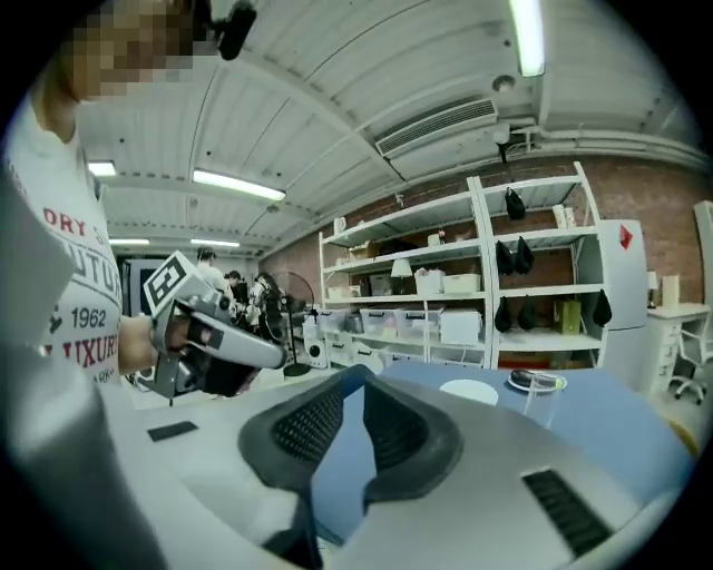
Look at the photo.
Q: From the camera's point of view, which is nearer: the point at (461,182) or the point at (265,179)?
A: the point at (461,182)
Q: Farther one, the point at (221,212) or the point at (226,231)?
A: the point at (226,231)
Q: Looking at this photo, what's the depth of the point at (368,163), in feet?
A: 6.5 feet
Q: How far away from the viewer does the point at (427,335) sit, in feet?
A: 4.0 feet
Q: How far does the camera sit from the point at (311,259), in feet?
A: 11.3 feet
